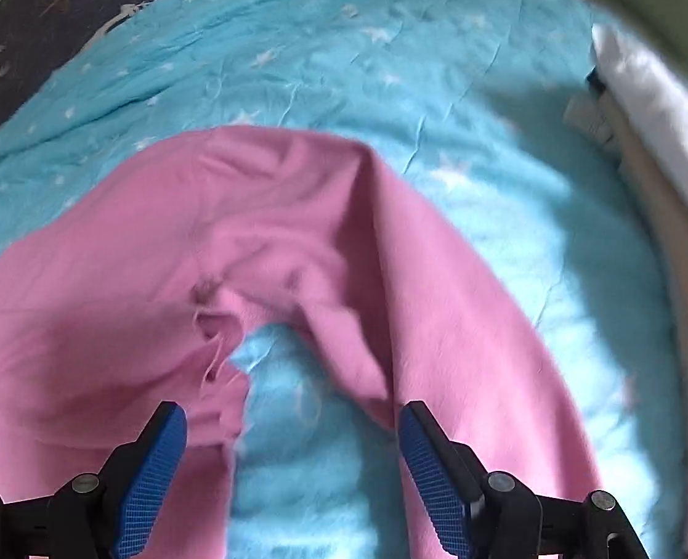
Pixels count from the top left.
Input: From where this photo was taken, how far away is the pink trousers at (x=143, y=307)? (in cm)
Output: 17.4 centimetres.
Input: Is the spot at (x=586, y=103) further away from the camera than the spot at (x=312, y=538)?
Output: Yes.
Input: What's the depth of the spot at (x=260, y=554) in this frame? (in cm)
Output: 11.0 centimetres.
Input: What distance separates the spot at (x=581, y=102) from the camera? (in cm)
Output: 20.1 centimetres.
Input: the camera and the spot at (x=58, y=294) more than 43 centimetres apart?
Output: No.
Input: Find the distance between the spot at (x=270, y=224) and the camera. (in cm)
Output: 17.7 centimetres.
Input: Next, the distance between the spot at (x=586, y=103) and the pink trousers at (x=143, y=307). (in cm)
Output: 30.0 centimetres.
